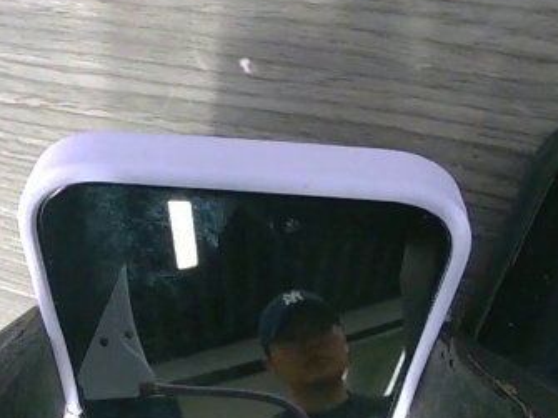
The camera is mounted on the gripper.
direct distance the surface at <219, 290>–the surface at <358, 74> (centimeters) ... 5.1
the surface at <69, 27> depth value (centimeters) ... 15.0
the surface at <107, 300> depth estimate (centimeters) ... 12.0
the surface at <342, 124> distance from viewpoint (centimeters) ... 13.7
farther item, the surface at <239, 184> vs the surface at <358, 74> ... surface at <358, 74>
